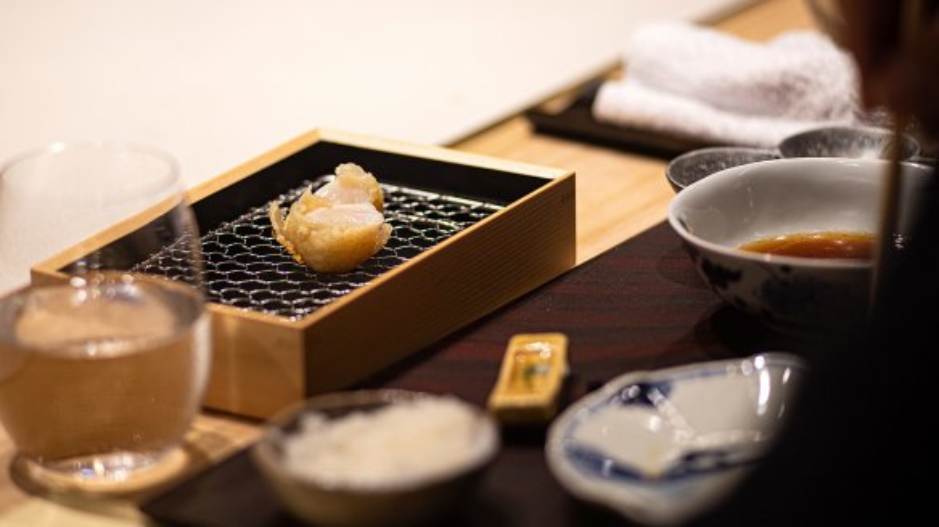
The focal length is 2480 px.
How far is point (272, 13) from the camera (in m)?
1.493
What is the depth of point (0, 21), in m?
1.333
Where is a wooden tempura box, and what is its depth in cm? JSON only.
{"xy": [385, 294], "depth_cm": 101.5}
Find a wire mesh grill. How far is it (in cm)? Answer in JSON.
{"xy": [295, 281], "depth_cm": 106.7}
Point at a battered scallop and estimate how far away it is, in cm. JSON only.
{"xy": [335, 222], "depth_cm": 107.5}
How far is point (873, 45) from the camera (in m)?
0.904
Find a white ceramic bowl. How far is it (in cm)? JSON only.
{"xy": [788, 212], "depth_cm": 109.2}
